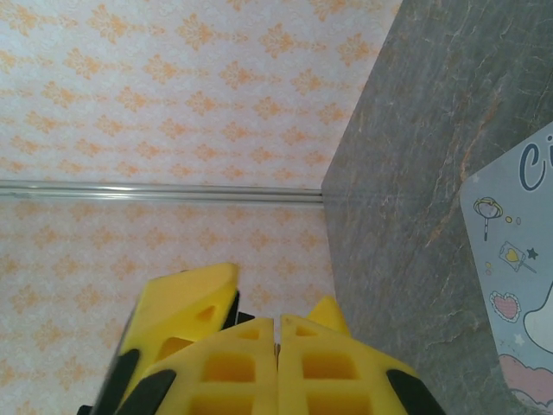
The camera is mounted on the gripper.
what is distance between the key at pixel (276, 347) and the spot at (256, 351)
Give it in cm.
0.5 cm.
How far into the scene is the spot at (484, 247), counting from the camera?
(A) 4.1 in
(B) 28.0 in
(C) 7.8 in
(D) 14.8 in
(C) 7.8 in
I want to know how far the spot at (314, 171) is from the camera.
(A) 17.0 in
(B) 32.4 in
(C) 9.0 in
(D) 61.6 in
(B) 32.4 in
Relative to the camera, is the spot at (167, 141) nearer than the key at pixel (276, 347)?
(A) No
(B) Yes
(A) No
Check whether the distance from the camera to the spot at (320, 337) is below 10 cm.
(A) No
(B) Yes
(B) Yes
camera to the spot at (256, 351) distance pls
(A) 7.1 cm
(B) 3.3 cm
(A) 7.1 cm
